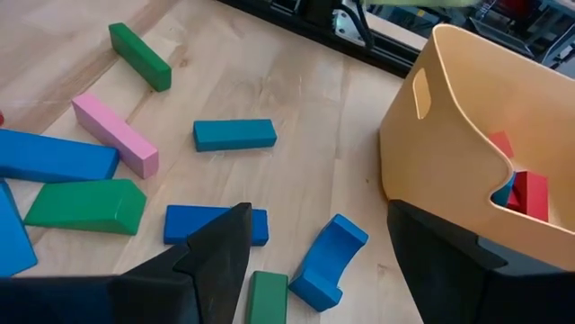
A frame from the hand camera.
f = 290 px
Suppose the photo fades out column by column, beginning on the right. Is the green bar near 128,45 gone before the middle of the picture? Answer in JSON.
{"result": "no"}
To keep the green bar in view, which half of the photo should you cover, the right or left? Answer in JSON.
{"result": "right"}
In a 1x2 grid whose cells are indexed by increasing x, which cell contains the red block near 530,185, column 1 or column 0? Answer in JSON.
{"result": "column 1"}
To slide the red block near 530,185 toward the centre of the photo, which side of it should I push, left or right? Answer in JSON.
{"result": "right"}
